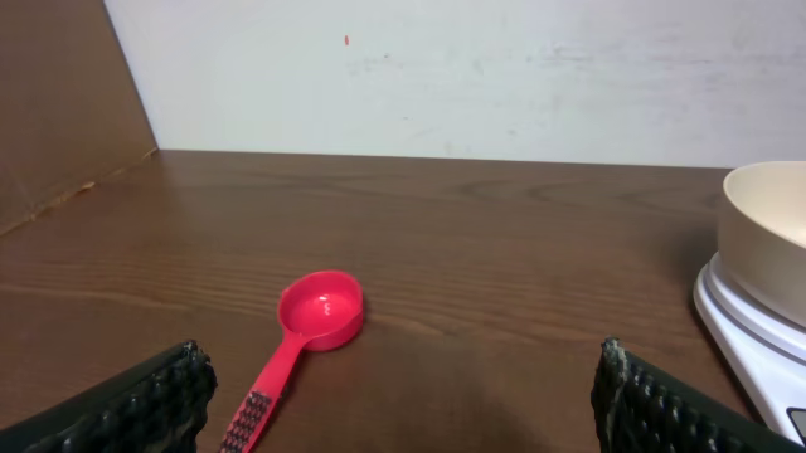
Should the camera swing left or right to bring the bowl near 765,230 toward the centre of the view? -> right
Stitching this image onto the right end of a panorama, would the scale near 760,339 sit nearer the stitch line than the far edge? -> no
